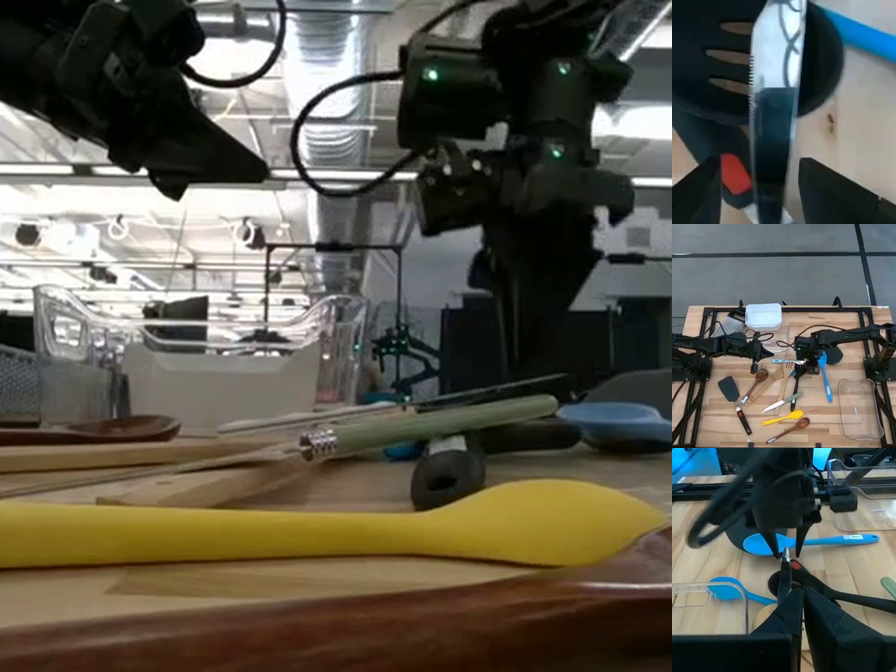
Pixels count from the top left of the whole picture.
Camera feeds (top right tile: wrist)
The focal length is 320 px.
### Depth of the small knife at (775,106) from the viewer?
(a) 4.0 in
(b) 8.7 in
a

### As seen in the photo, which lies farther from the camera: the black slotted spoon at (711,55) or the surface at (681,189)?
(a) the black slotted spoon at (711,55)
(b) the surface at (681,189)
a

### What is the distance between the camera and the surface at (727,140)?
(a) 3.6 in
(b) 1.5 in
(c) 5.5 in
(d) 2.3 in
c

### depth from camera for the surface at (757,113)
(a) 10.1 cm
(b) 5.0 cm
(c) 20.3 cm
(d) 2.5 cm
a

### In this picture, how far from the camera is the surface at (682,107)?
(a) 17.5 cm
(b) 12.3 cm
b

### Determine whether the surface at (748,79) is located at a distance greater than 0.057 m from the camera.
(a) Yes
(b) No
a

